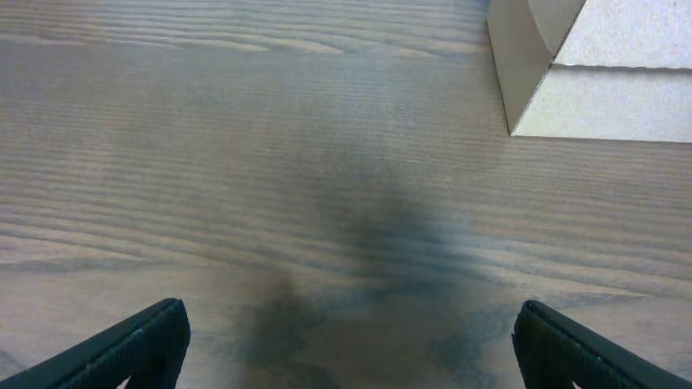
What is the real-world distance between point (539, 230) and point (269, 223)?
0.154 meters

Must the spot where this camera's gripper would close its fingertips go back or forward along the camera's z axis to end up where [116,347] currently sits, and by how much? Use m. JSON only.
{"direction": "back", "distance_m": 0.026}

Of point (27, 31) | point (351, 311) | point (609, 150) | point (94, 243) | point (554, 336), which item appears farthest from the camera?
point (27, 31)

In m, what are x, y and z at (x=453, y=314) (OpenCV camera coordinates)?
(0.053, 0.060, 0.176)

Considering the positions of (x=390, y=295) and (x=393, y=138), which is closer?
(x=390, y=295)

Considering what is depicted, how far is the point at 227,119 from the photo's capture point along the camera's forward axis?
0.806 ft

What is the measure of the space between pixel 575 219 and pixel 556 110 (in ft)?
0.217

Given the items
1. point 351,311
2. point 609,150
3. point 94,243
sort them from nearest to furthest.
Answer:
point 351,311 < point 94,243 < point 609,150

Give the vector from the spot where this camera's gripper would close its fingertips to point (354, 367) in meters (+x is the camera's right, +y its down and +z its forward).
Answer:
(0.004, 0.048, 0.070)

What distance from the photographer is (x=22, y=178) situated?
225 millimetres

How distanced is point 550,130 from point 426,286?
134mm

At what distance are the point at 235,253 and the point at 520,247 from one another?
15.8 cm

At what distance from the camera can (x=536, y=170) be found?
0.715ft

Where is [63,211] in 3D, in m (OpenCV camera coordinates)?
(-0.174, 0.010, 0.212)

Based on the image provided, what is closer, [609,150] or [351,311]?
[351,311]

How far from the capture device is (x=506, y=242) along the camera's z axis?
194 mm

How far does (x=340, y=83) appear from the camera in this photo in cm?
26.0

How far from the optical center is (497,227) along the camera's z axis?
7.84 inches

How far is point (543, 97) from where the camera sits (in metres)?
0.200

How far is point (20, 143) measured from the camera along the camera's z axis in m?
0.240

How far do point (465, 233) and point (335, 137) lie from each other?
0.337 ft

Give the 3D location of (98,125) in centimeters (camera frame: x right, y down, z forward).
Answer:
(-17.6, -4.9, 24.6)

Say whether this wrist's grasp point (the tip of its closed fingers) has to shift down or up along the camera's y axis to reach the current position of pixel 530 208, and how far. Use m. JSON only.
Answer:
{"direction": "up", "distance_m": 0.026}

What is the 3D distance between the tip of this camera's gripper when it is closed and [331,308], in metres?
0.088

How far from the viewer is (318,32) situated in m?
0.292

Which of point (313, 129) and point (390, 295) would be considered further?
point (313, 129)

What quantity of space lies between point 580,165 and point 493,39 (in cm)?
12.1
